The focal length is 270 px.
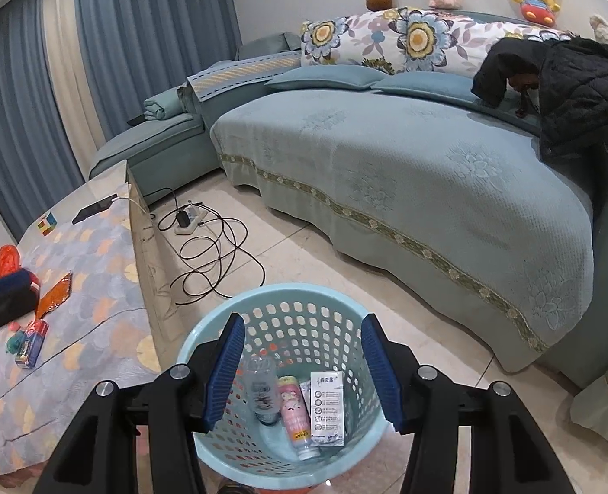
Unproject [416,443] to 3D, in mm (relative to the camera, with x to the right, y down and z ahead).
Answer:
(28, 48, 49)

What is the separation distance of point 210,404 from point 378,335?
0.211 feet

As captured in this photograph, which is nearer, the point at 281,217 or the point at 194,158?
the point at 281,217

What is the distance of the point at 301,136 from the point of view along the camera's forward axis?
0.703m

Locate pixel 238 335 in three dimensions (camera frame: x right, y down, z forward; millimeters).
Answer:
(-27, 36, 102)

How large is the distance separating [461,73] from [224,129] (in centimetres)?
100.1

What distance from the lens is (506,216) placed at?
34.9cm

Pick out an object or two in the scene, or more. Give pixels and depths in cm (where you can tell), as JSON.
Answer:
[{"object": "flat white packet", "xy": [327, 408], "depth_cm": 35.4}, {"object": "pink tube", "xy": [295, 413], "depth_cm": 40.1}, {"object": "clear bottle", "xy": [263, 391]}, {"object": "round perforated plastic basket", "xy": [262, 304], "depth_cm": 37.7}]

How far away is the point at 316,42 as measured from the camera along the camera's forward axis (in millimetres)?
1093

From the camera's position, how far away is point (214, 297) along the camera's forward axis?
0.815 meters

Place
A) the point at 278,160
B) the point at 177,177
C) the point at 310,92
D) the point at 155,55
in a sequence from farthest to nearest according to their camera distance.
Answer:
1. the point at 155,55
2. the point at 177,177
3. the point at 310,92
4. the point at 278,160

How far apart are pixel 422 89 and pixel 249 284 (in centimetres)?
84.6

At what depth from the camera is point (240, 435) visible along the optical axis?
33.3 cm

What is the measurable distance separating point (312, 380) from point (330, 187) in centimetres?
50.3

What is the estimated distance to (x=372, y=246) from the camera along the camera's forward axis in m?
0.712

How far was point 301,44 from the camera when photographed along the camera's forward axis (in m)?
1.189

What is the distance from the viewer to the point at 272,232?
3.353 feet
